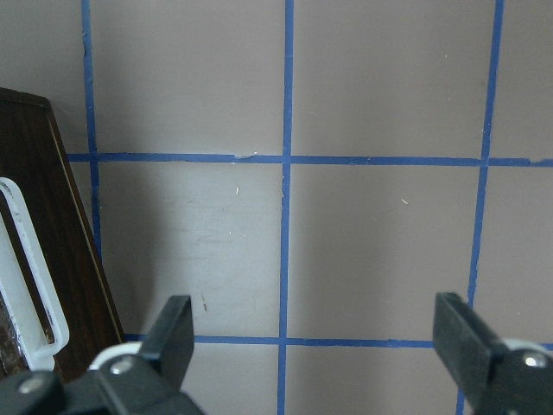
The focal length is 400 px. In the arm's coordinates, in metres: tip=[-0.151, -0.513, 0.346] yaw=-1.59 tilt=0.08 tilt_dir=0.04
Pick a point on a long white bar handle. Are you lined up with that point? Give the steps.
Long white bar handle: at (39, 354)
Where the gripper would land: (300, 202)
Gap right in the picture ≈ -0.231 m
Gap up in the picture ≈ -0.111 m
Picture right, in the arm's axes = (cos(yaw), sin(yaw)) = (cos(-1.59), sin(-1.59)) = (-0.019, -1.000)
Picture up, in the arm's axes = (-sin(yaw), cos(yaw)) = (1.000, -0.019)
Move = gap right × picture right + gap up × picture up = -0.231 × (-0.019, -1.000) + (-0.111) × (1.000, -0.019) = (-0.107, 0.233) m
Goal = tip + move = (-0.151, -0.513) + (-0.107, 0.233) = (-0.258, -0.280) m
Length of the move = √((-0.107)² + 0.233²) = 0.256 m
Lined up (within 0.02 m)? 0.256 ≥ 0.02, so no
